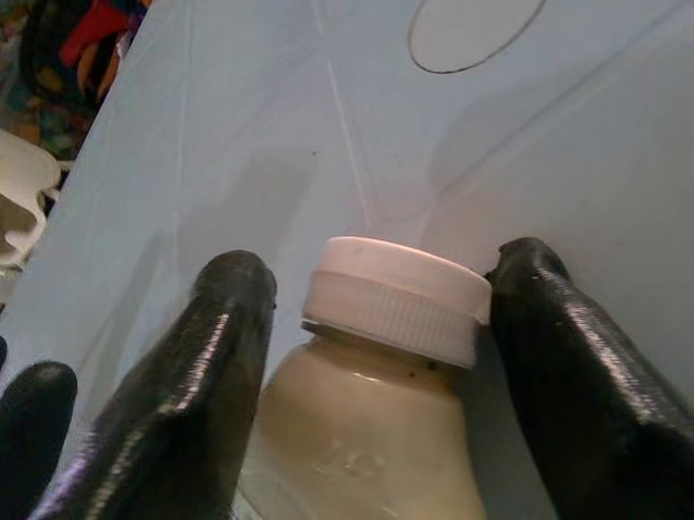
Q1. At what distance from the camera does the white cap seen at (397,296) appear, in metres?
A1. That's 0.083 metres.

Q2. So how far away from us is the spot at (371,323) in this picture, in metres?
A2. 0.082 metres.

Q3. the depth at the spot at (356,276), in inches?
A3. About 3.4 inches from the camera.

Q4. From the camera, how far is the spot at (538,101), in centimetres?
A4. Depth: 10.8 centimetres.

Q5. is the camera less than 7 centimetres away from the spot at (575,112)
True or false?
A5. False

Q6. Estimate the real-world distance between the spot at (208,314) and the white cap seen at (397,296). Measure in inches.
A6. They're about 1.4 inches apart.

